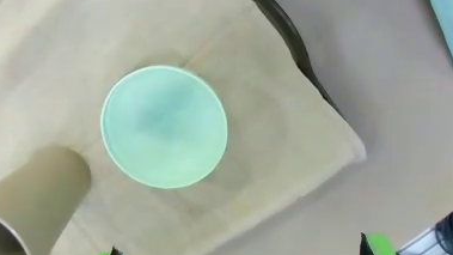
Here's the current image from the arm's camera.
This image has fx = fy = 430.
In the real world, how wide is the bowl (metres)? Just the number. 0.115
please estimate depth for the bowl
I need it in metres. Just the number. 0.381
